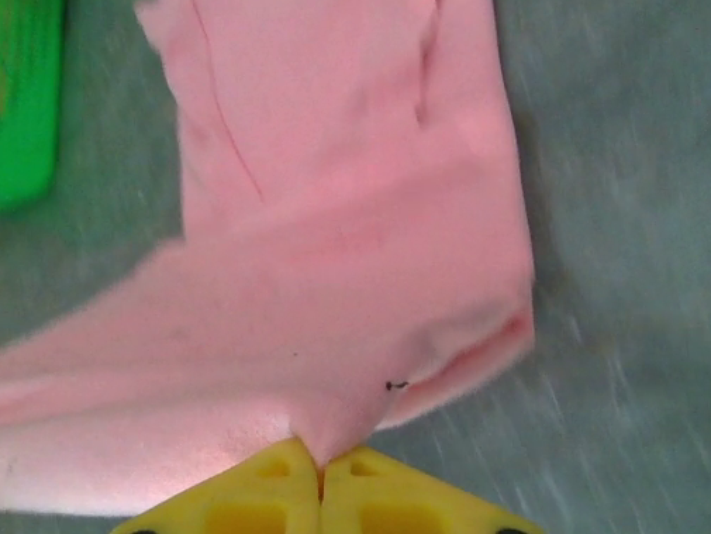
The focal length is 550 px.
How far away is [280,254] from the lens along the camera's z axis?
10.36 inches

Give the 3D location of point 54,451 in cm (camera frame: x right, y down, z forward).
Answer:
(-8.5, 5.2, 15.1)

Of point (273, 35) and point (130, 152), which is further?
point (130, 152)

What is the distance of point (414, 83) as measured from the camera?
0.776ft

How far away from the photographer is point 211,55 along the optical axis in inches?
13.50

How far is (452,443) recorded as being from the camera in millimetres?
216

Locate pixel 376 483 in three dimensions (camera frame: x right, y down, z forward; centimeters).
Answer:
(0.3, 2.9, 7.5)

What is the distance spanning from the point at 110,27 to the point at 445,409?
16.75 inches

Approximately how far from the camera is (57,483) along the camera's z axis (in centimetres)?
14.8

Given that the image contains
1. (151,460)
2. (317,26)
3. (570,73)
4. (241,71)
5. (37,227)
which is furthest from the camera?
(37,227)

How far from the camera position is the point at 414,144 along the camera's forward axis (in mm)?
227

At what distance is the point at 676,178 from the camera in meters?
0.175

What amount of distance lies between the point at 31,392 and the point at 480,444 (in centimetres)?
16.0

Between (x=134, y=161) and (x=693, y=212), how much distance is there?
0.362 metres

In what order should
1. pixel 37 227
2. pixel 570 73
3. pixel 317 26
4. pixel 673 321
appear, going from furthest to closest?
pixel 37 227 > pixel 317 26 > pixel 570 73 > pixel 673 321

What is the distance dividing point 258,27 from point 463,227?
194 mm

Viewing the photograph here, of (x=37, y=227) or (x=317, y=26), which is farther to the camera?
(x=37, y=227)

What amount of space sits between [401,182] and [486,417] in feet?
0.319

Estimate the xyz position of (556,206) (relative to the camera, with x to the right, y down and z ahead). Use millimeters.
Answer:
(71, -21, 198)

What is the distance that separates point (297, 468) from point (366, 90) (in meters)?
0.206

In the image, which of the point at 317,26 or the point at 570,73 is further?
the point at 317,26

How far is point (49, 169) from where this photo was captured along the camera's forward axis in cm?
50.2

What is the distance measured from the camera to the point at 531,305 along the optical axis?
0.198m
